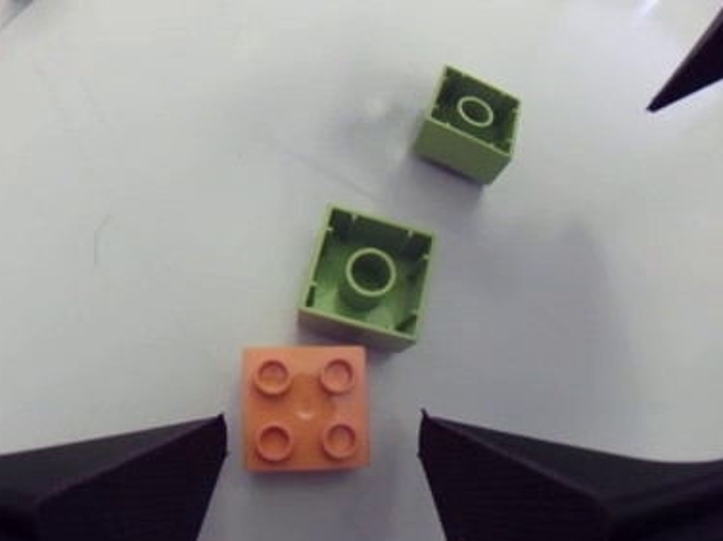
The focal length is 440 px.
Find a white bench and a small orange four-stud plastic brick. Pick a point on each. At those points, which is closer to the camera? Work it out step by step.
White bench: pixel (14, 248), depth ≈ 12.9 cm
Small orange four-stud plastic brick: pixel (305, 407), depth ≈ 10.4 cm
Comparison: 10.4 < 12.9
Closer: small orange four-stud plastic brick
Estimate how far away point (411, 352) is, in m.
0.131
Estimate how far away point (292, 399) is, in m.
0.105
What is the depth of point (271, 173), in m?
0.142
